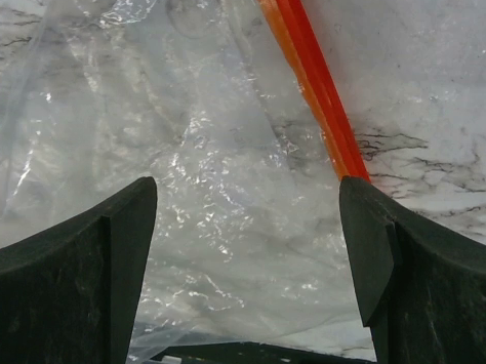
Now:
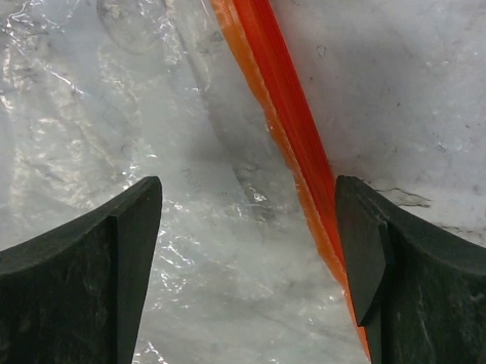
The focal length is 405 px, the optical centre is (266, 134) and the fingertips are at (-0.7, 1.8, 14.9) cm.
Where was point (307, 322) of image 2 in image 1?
[334, 253]
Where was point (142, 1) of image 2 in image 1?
out of view
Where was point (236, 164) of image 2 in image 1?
[273, 122]
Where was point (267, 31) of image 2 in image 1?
[298, 14]
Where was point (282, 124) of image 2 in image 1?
[311, 86]
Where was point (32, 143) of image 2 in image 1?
[108, 115]
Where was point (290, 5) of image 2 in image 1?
out of view
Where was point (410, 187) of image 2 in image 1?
[411, 132]
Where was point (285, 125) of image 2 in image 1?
[313, 86]
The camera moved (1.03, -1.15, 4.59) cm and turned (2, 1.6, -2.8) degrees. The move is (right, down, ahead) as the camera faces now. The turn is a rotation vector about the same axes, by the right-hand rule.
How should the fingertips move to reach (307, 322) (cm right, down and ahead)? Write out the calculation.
In image 1: (334, 253)
Lens distortion: small
With the camera's turn undone = (334, 253) rotated by (-2, -1.6, 2.8) degrees = (317, 271)
Shift in y = 271 - 322 = -51 px
Pixels from centre = 271 - 134 = 137 px
Depth = (focal length × move down - pixels from centre × move ahead) / shift = (405 × (-1.15) - 137 × 4.59) / (-51) = (-465.75 - 628.83) / (-51) = -1094.58 / (-51) = 21.5 cm
Right of the camera = (x - centre x) × depth / focal length = (307 - 266) × 21.5 / 405 = 2.2 cm
Down from the camera = (y - centre y) × depth / focal length = (322 - 134) × 21.5 / 405 = 10.0 cm
From the fingertips = (right, down, depth) - fingertips = (2.2, 10.0, 21.5) - (-0.7, 1.8, 14.9) = (2.9, 8.2, 6.6) cm
Between the fingers? no
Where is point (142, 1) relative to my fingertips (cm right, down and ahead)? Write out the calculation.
In image 1: out of view, so can't triangulate
Depth ≈ 14.0 cm
Right of the camera = (x - centre x) × depth / focal length = (142 - 266) × 14.0 / 405 = -4.3 cm
Down from the camera = (y - centre y) × depth / focal length = (1 - 134) × 14.0 / 405 = -4.6 cm
From the fingertips = (right, down, depth) - fingertips = (-4.3, -4.6, 14.0) - (-0.7, 1.8, 14.9) = (-3.6, -6.4, -0.9) cm
Between the fingers? no
